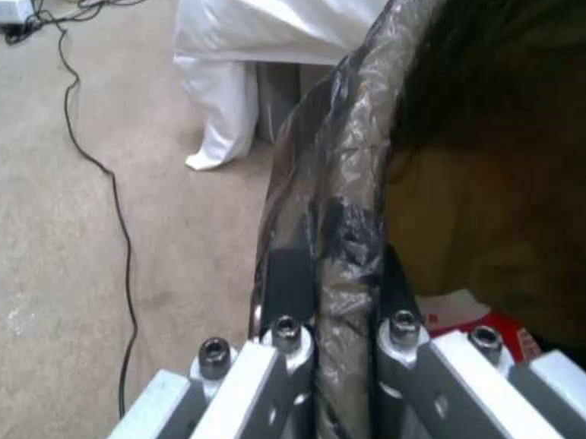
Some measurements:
Determine the additional camera distance of the surface at (136, 77) over the surface at (23, 189). (in cm) -> About 32.9 cm.
Determine the additional camera distance of the surface at (161, 64) over the surface at (26, 258). (in cm) -> About 51.0 cm.
Determine the additional camera distance of the surface at (93, 17) over the surface at (38, 196). (in cm) -> About 66.8 cm.
What's the camera's distance to the surface at (175, 247), in cm? -> About 74.4 cm.
